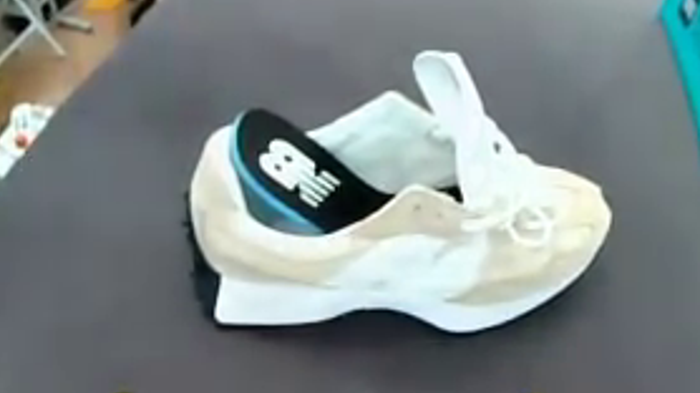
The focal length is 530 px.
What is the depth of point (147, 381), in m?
0.31
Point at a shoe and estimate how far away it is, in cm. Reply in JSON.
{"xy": [396, 215], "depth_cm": 27.0}
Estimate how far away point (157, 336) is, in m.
0.33
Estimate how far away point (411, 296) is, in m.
0.32
